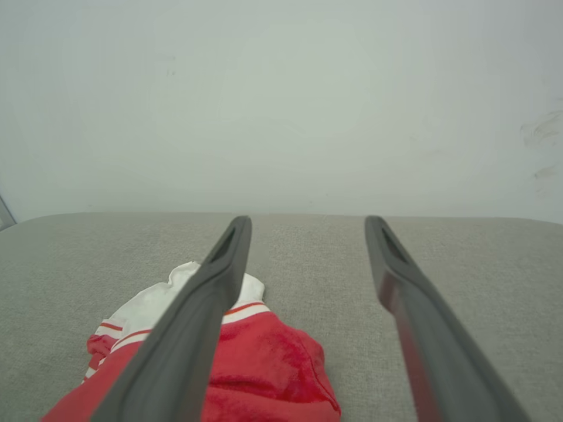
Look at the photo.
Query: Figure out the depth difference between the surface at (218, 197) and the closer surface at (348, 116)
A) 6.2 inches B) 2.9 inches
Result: A
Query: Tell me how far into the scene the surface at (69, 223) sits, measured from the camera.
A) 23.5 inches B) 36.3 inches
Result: A
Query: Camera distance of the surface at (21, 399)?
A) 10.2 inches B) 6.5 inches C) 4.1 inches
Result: A
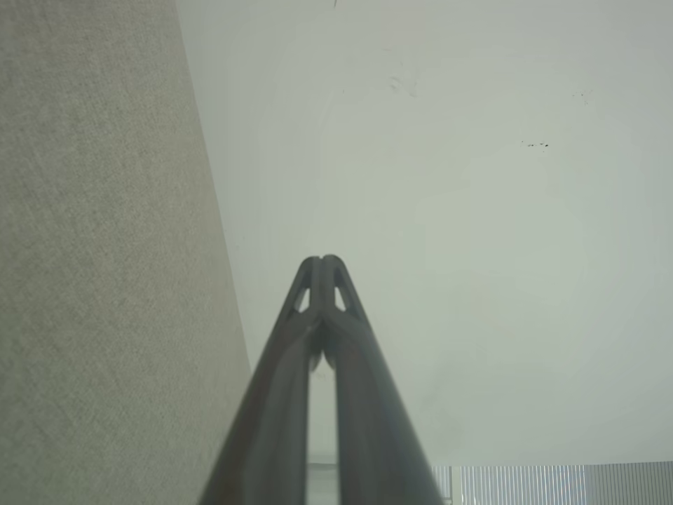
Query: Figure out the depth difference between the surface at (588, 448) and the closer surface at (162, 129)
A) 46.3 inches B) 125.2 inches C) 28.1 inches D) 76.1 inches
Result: C
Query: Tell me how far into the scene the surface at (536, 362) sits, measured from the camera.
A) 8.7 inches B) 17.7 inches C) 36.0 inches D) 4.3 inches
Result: C
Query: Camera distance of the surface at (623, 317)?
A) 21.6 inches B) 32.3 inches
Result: B
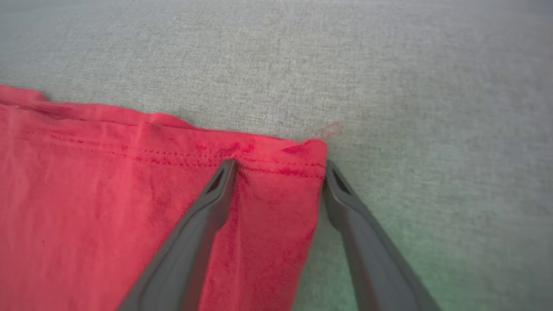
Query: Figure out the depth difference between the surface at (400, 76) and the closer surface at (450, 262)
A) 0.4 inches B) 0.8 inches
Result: B
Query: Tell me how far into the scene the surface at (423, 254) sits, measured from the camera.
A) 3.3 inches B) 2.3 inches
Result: A
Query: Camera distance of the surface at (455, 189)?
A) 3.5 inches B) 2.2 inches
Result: A
